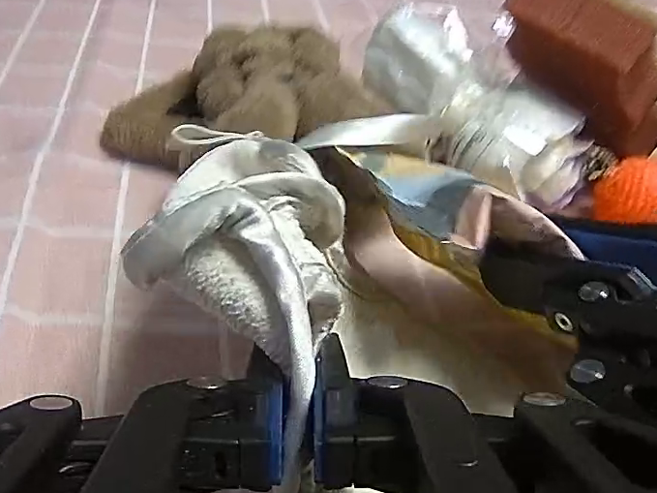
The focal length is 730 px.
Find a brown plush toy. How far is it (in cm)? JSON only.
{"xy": [277, 80], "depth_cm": 28.6}
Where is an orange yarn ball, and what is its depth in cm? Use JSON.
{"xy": [637, 190], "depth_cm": 29.2}
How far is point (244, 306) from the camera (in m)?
0.127
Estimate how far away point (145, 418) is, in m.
0.090
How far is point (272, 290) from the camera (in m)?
0.126
